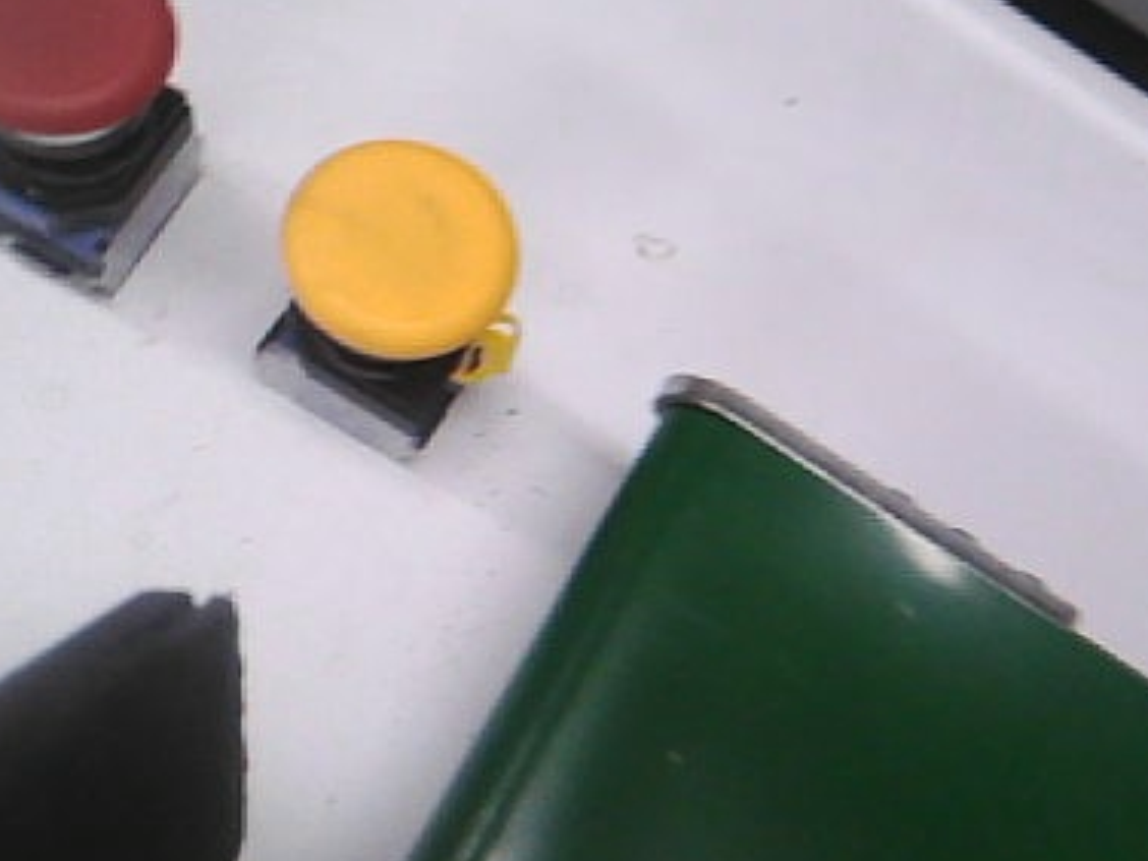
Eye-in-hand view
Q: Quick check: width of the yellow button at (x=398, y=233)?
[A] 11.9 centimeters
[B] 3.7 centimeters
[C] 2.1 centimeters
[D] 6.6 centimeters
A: B
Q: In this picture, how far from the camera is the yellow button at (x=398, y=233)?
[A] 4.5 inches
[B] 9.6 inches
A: B
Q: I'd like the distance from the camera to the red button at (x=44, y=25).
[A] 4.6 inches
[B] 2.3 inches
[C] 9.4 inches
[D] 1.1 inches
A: C
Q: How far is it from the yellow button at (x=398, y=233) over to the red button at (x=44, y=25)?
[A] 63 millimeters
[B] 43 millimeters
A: A
